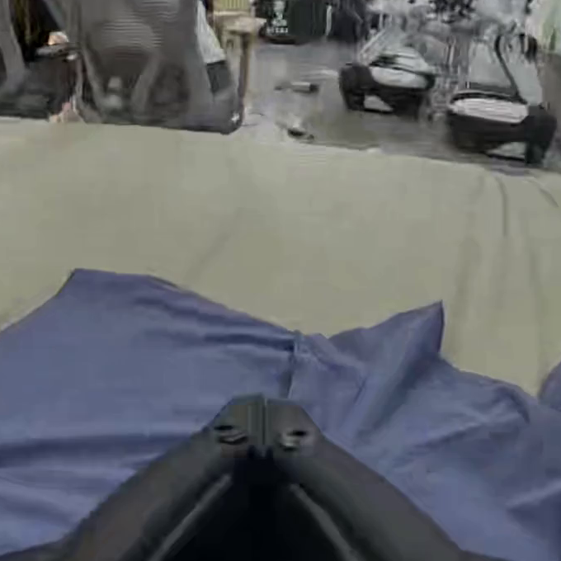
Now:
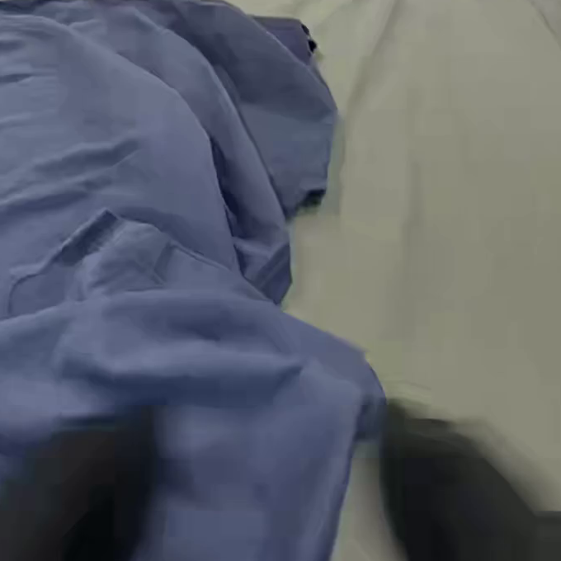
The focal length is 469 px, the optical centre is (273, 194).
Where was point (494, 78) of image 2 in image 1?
out of view
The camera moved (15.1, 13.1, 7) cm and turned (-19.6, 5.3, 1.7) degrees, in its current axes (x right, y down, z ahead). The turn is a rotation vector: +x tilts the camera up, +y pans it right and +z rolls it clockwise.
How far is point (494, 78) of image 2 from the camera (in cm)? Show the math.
In image 1: out of view, so can't triangulate
Estimated depth ≈ 40.9 cm
